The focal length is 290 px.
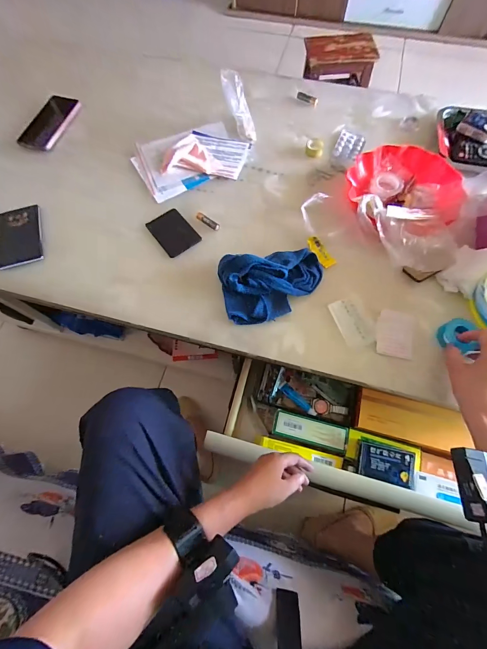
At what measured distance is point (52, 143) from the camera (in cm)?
62.9

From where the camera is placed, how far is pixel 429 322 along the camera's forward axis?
1.545 feet

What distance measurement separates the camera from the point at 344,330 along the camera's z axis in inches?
18.37

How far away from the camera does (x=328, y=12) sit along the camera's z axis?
1.60 meters

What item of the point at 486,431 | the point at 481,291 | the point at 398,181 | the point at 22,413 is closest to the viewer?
the point at 486,431

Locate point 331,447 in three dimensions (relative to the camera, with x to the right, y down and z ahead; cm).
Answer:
(17.2, 24.0, 57.0)

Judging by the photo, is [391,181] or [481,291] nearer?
[481,291]

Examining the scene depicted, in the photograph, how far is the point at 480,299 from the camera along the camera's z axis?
455mm

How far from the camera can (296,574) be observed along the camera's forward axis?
0.49 metres

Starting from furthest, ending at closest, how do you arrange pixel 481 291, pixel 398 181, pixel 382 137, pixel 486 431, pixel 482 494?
pixel 382 137, pixel 398 181, pixel 481 291, pixel 486 431, pixel 482 494

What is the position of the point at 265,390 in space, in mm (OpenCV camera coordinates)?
(47, 141, 628)

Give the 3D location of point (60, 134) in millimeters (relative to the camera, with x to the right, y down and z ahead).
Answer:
(-402, -417, 643)

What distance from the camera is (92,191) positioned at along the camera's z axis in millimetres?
558

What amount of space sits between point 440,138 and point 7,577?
3.416ft

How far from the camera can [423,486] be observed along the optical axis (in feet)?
1.73

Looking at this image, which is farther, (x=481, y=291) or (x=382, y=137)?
(x=382, y=137)

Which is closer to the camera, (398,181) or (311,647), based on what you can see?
(311,647)

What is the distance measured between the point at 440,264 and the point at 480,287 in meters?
0.07

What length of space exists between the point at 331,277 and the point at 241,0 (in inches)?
80.50

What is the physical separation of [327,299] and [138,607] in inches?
17.79

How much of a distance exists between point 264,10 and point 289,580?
2407mm

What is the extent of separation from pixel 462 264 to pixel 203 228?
44.7 centimetres

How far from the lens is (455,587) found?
44.1 centimetres
